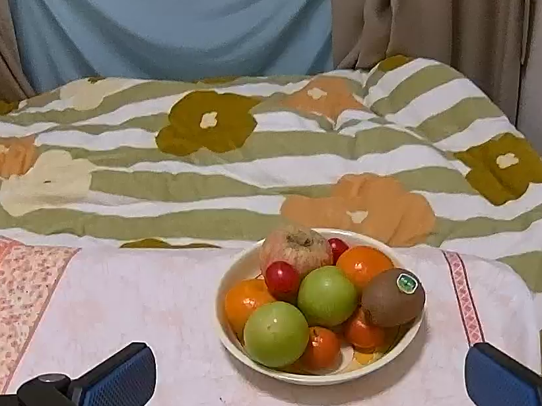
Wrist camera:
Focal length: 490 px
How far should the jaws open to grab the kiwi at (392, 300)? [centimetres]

~5.5 centimetres

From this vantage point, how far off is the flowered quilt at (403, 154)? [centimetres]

~99.8 centimetres

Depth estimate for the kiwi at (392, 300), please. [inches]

~15.9 inches

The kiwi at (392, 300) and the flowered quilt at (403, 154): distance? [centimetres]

~64.7 centimetres

